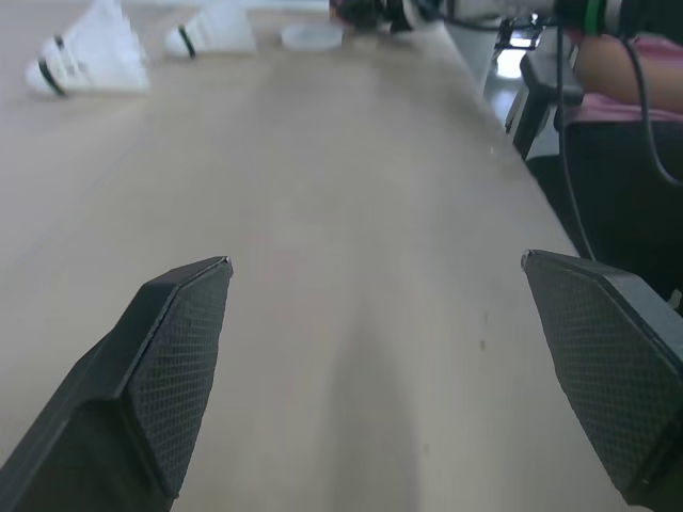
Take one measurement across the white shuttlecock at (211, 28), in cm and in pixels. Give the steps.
True size ≈ 7.1 cm
Opposite edges: (169, 32), (250, 25)
Size in the image = √((250 − 169)² + (32 − 25)²) = 81 px
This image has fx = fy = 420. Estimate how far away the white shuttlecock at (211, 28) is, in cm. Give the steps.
Depth = focal length × true size ÷ size in the image = 420 × 7.1 ÷ 81 = 36.8 cm
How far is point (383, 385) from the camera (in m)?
0.141
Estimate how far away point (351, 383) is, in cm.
14.1
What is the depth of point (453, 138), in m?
0.297
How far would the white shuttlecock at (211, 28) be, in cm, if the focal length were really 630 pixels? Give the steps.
Depth = focal length × true size ÷ size in the image = 630 × 7.1 ÷ 81 = 55.2 cm
